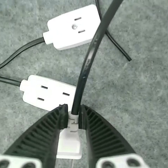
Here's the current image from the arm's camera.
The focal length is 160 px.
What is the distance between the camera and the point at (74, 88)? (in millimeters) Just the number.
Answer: 152
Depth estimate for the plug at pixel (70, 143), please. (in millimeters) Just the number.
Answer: 130
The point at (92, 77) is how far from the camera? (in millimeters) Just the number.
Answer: 172
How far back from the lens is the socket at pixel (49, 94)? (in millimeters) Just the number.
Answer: 151
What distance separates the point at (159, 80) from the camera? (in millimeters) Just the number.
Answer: 173
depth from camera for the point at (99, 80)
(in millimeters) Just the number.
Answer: 172
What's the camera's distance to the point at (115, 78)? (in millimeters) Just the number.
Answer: 172
